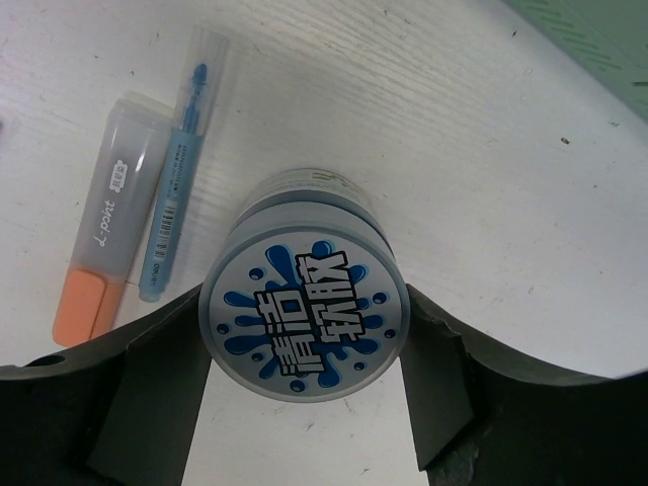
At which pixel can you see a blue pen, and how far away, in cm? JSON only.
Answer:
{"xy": [177, 182], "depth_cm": 16.3}

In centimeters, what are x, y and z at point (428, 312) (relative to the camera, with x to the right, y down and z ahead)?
(3.0, 1.8, 11.3)

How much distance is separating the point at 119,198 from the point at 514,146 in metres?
0.169

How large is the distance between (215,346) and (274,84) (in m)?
0.104

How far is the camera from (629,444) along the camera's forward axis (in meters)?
0.039

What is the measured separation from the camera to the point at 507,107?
0.546 feet

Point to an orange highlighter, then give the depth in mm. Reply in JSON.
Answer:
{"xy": [102, 254], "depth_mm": 169}

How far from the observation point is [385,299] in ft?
0.379

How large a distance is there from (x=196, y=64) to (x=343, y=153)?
68 millimetres

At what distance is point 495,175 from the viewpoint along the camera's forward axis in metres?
0.178

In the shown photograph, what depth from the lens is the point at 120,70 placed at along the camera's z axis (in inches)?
6.03

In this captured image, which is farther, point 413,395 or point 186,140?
point 186,140

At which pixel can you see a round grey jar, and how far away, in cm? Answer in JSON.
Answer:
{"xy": [305, 305], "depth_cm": 11.6}

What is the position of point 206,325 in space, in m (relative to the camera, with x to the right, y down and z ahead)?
(-0.035, 0.023, 0.118)

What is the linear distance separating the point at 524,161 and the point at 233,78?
0.428 ft

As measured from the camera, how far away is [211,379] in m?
0.120

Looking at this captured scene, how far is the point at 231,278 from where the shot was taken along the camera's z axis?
112mm

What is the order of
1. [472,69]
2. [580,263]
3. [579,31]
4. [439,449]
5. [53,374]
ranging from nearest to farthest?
[53,374] < [439,449] < [579,31] < [472,69] < [580,263]

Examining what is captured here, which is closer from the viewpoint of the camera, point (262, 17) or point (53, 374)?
point (53, 374)

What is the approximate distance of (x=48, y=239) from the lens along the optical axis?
0.178m
